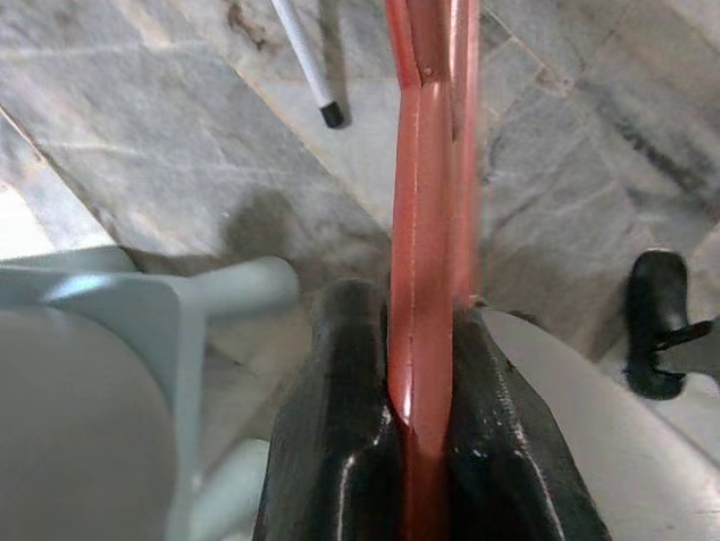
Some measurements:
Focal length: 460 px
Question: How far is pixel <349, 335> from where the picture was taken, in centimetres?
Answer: 7.1

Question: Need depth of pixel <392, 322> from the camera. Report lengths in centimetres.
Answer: 6.4

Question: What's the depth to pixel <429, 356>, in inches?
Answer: 2.4

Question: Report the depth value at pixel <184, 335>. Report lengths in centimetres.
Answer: 39.7

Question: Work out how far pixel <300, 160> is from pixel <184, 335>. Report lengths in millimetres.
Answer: 347

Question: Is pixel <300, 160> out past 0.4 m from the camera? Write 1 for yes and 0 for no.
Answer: 1

